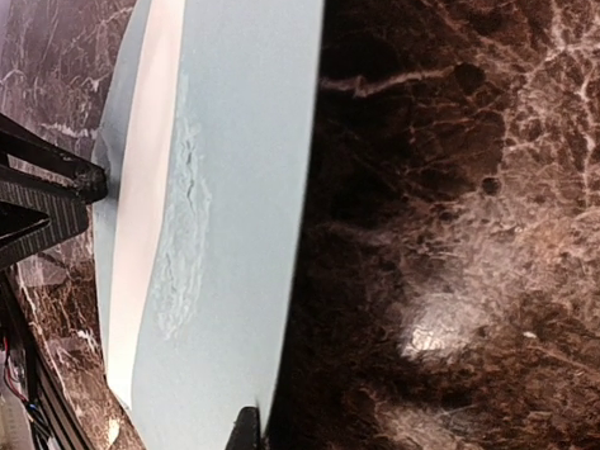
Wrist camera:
How much more distant from the viewpoint is the point at (357, 129) than the point at (506, 189)?
Answer: about 0.021m
Can you measure the point at (57, 140) to the point at (344, 237)?
Answer: about 0.215m
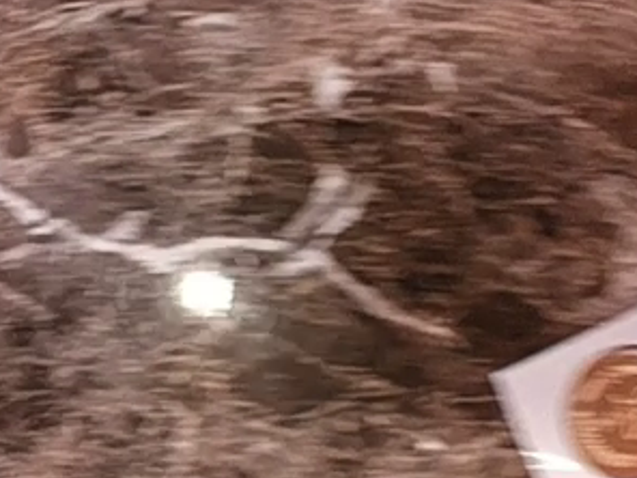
Can you measure the point at (633, 192) to the point at (493, 192)?
Answer: about 0.036m
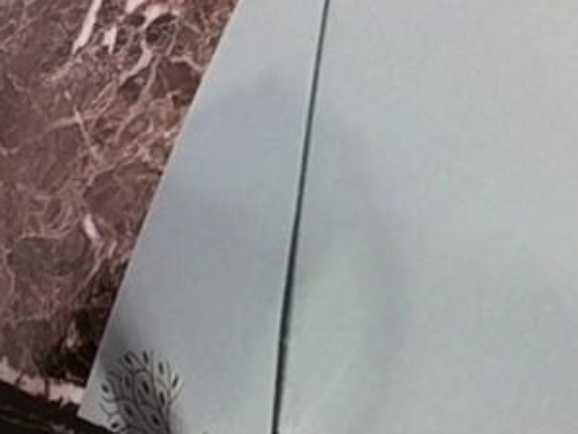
Can you measure the point at (148, 41) to the point at (239, 117)?
Answer: about 0.040m
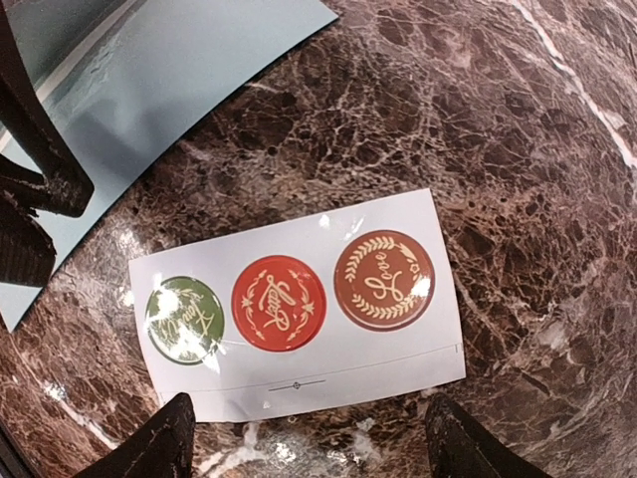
Can you measure the point at (449, 431) to the point at (152, 451)?
Answer: about 0.075m
